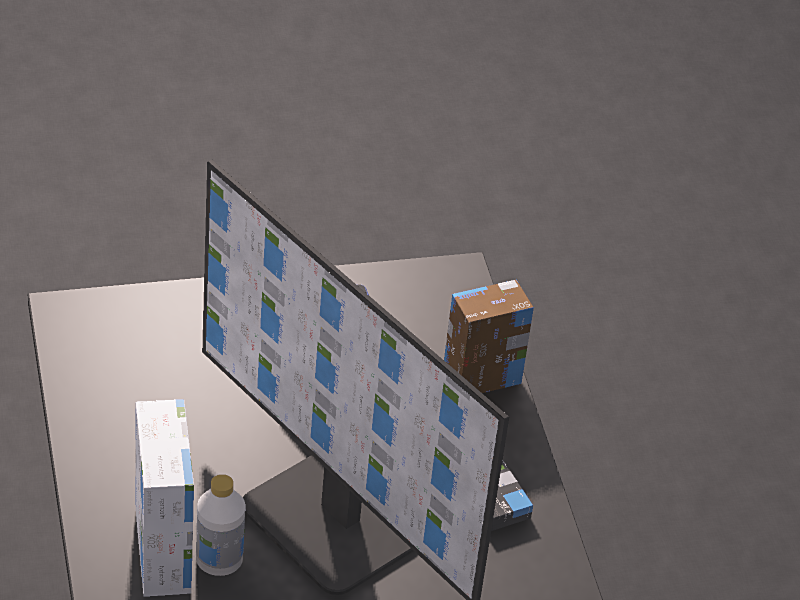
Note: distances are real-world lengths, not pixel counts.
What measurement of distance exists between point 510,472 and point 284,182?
1.701 m

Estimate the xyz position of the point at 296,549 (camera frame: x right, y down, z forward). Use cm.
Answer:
(-14.3, 34.4, 327.0)

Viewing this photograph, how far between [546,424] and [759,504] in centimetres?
42.8

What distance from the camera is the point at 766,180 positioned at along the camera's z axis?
16.670 feet

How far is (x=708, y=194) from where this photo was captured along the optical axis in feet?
16.514

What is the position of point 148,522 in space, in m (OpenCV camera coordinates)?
(-0.328, 0.290, 3.097)

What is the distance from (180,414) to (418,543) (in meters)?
0.358

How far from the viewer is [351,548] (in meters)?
3.279

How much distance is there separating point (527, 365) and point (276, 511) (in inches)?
54.50

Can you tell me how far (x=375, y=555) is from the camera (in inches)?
128.85

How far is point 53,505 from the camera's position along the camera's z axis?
4277 mm

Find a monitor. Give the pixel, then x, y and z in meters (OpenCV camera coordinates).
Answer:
[346,408], at (-0.071, 0.143, 3.136)

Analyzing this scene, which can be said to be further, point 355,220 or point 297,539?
point 355,220

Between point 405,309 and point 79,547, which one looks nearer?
point 79,547

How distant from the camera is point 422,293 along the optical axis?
12.042ft

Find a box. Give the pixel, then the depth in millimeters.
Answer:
(489, 335), 3440 millimeters

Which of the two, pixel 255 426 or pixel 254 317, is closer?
pixel 254 317

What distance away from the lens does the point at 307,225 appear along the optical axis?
4867 mm

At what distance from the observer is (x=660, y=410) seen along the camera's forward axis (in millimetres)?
4564
